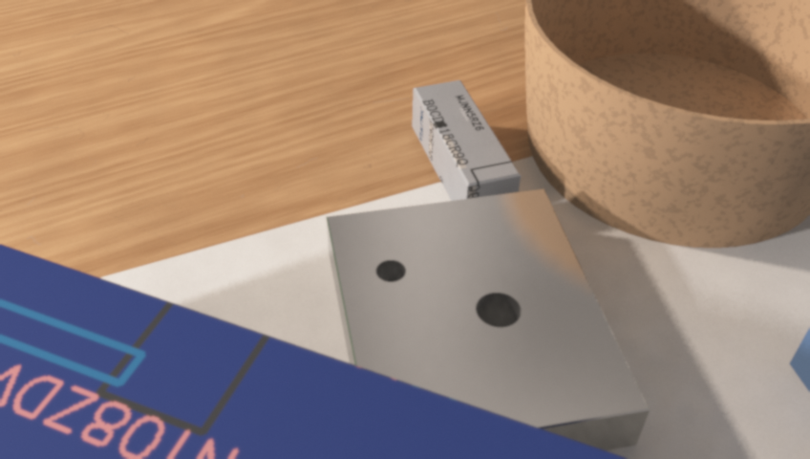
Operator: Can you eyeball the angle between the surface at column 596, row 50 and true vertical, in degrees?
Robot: 9°
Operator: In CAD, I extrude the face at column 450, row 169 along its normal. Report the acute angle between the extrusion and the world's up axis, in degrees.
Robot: 90°
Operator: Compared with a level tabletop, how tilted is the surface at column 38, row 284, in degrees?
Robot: 0°
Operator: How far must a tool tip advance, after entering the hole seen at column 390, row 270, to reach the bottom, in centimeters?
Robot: 1 cm
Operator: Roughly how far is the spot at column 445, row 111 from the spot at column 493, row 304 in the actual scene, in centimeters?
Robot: 10 cm
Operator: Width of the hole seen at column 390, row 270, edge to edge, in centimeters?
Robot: 1 cm
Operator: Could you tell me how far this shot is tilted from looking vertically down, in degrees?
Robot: 46°
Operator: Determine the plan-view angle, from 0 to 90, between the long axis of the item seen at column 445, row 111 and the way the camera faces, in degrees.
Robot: 18°
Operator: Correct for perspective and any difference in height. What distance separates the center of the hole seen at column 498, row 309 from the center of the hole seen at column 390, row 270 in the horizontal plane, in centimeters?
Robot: 4 cm
